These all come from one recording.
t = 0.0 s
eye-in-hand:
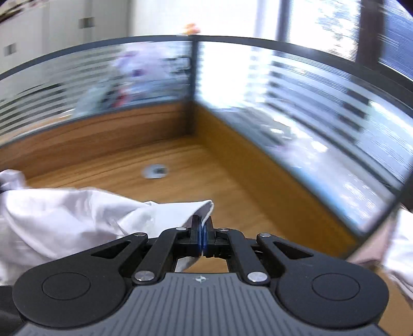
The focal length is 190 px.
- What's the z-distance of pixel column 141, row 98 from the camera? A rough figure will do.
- Roughly 0.54 m.
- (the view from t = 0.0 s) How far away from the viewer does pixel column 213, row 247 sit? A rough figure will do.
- Roughly 0.09 m.
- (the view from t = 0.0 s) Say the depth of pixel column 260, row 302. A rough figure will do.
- Roughly 0.04 m.
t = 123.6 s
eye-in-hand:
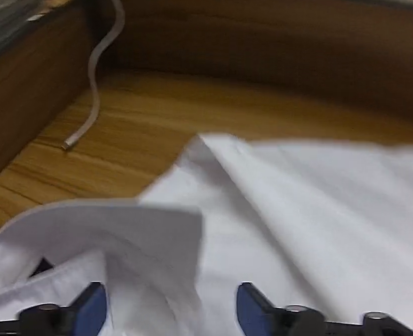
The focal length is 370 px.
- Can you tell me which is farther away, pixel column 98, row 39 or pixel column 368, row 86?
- Pixel column 98, row 39.
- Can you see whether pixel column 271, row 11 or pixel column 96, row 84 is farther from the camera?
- Pixel column 96, row 84.
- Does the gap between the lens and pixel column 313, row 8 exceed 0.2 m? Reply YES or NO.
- YES.
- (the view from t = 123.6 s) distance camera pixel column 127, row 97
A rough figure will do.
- Roughly 0.49 m.
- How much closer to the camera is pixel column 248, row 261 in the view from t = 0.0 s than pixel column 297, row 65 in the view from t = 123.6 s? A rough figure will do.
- 0.34 m.
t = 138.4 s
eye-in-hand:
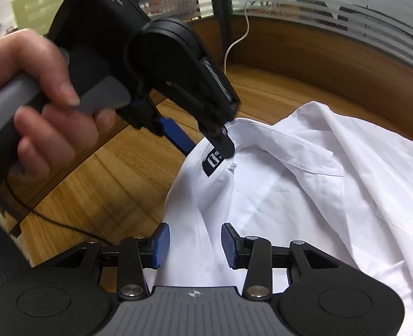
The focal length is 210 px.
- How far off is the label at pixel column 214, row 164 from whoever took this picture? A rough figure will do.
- Roughly 0.22 m.
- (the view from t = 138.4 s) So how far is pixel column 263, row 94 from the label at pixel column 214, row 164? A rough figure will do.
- Roughly 0.22 m.
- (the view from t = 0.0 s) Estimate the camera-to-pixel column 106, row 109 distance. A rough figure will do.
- Roughly 0.51 m.
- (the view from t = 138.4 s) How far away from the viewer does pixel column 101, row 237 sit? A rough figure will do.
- Roughly 0.23 m.
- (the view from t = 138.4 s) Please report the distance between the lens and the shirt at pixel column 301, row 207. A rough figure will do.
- Roughly 0.21 m.
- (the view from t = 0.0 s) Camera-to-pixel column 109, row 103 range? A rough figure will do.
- Roughly 0.50 m.
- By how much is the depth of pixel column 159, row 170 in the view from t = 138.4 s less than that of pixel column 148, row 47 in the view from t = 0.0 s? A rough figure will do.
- 0.17 m.
